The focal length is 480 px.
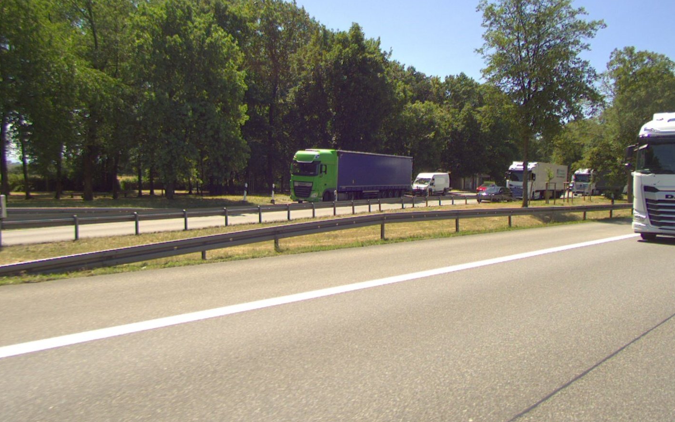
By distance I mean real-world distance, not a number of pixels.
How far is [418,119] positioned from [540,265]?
52339 mm

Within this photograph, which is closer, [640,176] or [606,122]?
[640,176]

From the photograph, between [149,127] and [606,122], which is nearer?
[149,127]

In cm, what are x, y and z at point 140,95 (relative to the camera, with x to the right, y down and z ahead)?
(-1208, -680, 2818)

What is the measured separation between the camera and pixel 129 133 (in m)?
29.5

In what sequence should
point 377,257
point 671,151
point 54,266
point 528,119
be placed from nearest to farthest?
point 54,266, point 377,257, point 671,151, point 528,119

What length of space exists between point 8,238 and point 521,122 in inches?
1062

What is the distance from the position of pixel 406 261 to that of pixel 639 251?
6.25 m

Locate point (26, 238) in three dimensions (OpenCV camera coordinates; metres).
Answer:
(-9.08, 0.79, 13.34)

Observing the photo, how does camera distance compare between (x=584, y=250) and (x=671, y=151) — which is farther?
(x=671, y=151)

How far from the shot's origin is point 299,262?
938cm

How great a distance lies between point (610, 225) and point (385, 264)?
14.2 meters

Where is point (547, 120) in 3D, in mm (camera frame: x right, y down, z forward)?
(12304, -5131, 28610)

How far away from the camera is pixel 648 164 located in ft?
48.8

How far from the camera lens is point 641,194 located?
14982 mm

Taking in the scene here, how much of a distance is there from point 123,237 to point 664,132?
1624cm

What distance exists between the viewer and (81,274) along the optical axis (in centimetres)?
786

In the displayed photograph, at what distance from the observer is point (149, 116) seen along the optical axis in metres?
26.0

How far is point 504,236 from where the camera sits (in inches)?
586

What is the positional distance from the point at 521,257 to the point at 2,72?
24.8 metres

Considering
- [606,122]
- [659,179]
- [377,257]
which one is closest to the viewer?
[377,257]

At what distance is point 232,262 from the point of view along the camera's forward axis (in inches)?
365

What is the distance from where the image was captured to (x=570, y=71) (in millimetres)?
28622
